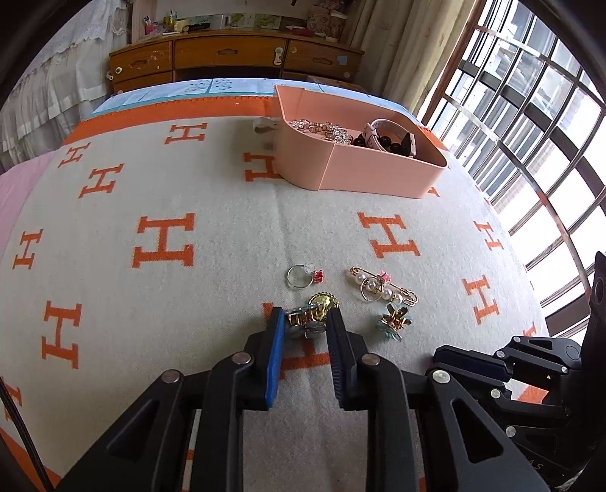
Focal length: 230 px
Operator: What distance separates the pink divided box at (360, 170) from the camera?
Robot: The camera is 180 mm from the pink divided box at (360, 170).
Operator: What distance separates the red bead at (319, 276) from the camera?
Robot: The camera is 146 mm from the red bead at (319, 276).
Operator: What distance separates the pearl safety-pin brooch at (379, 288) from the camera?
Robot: The camera is 147 mm from the pearl safety-pin brooch at (379, 288).
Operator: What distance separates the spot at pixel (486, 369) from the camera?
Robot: The camera is 99 mm from the spot at pixel (486, 369).
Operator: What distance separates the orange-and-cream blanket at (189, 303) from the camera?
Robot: The camera is 123 mm from the orange-and-cream blanket at (189, 303).
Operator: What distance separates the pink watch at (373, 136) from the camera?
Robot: The camera is 214 mm from the pink watch at (373, 136).
